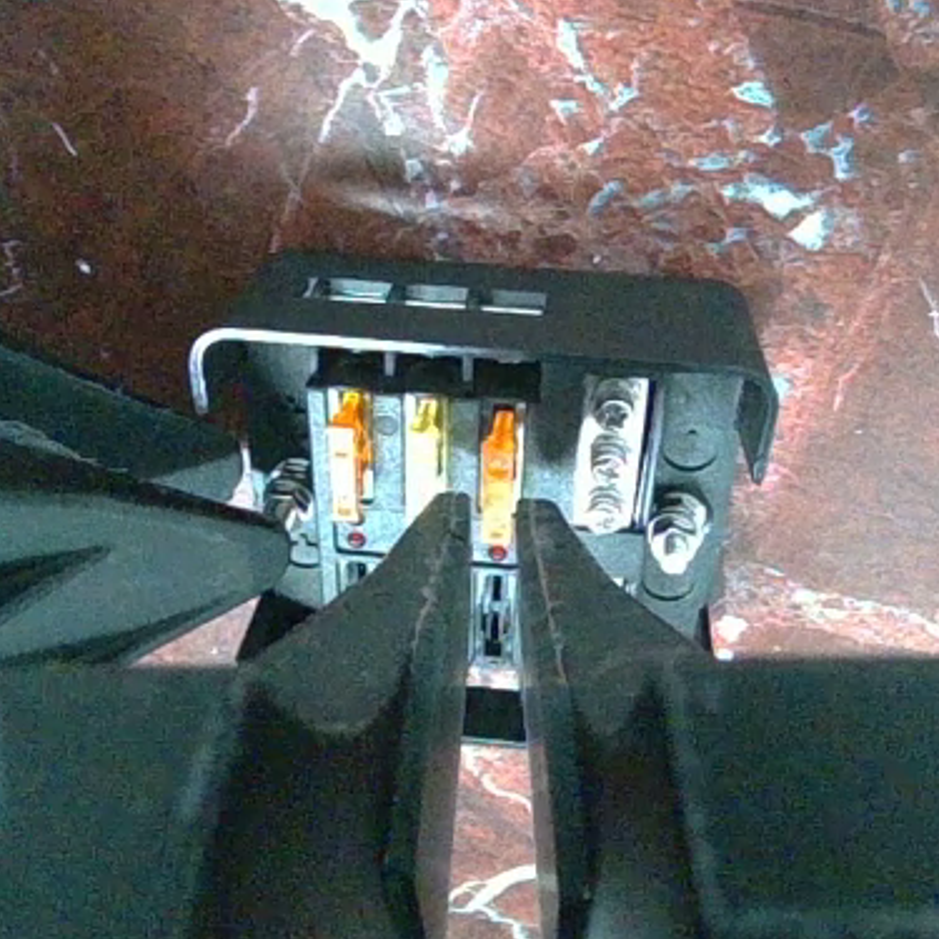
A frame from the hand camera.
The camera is one hundred fifty-six millimetres above the table.
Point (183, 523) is forty-four millimetres above the table.
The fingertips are thirty-eight millimetres off the table.
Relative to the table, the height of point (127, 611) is forty-nine millimetres.
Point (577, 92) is zero millimetres above the table.
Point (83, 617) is fifty-three millimetres above the table.
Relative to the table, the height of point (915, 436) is zero millimetres.
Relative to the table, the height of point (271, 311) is twenty-six millimetres.
